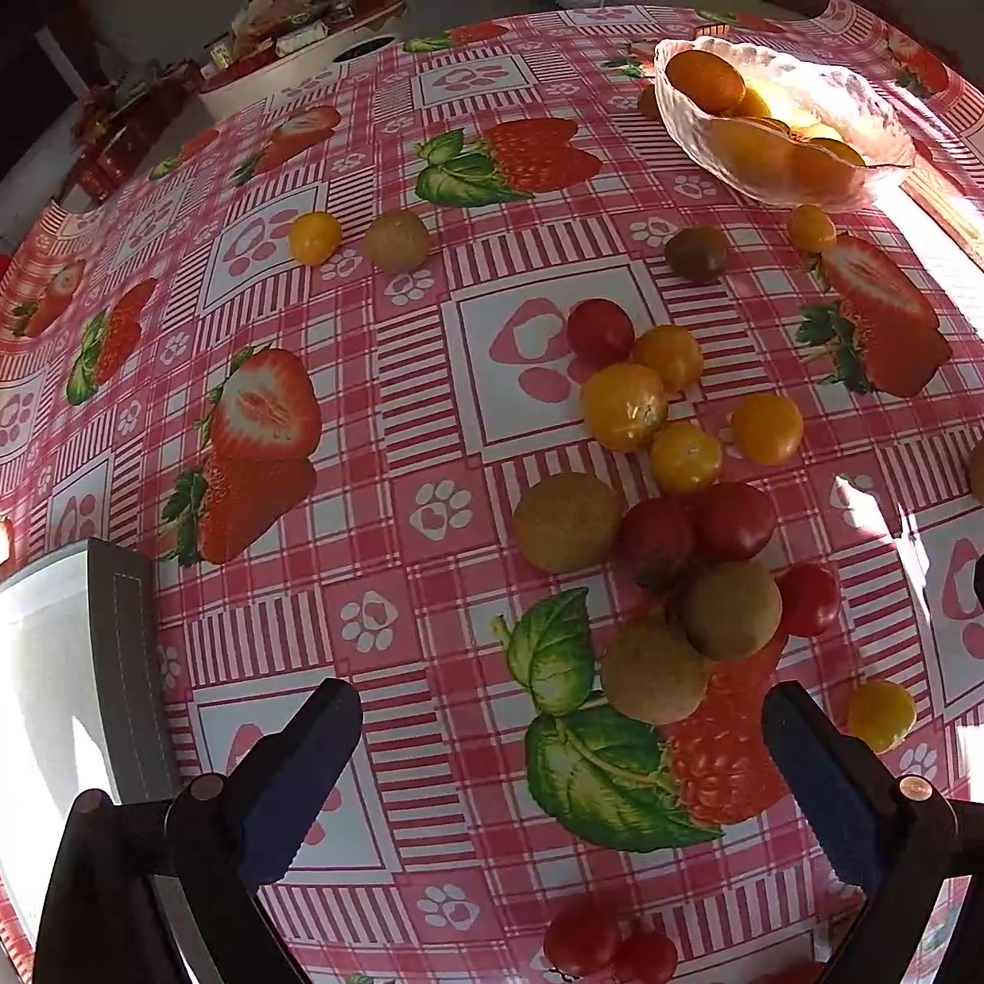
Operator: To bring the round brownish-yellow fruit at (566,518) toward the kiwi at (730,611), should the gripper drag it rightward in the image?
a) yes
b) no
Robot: a
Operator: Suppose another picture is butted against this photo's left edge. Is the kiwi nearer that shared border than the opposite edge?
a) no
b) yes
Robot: a
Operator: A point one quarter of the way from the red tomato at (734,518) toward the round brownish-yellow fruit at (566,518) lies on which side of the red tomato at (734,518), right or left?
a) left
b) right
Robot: a
